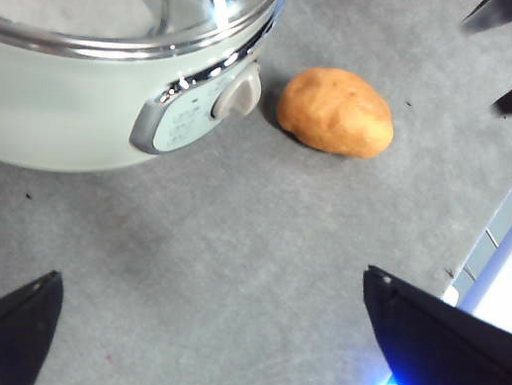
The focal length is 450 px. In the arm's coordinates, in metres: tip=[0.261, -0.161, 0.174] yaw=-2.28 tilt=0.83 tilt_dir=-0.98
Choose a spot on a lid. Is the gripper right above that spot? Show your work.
Lid: at (100, 6)
Going straight down, the gripper lands at: (139, 345)
Error right in the picture ~ -0.048 m
Error up in the picture ~ 0.238 m
Picture right, in the arm's axes = (cos(yaw), sin(yaw)) = (cos(-2.28), sin(-2.28)) = (-0.651, -0.759)
Picture up, in the arm's axes = (-sin(yaw), cos(yaw)) = (0.759, -0.651)
Move = error right * picture right + error up * picture up = -0.048 * (-0.651, -0.759) + 0.238 * (0.759, -0.651) = (0.212, -0.119) m
Target = tip + move = (0.261, -0.161) + (0.212, -0.119) = (0.473, -0.280) m
Length of the move = sqrt(0.212**2 + (-0.119)**2) = 0.243 m
Lined up (within 0.02 m)? 0.243 >= 0.02, so no
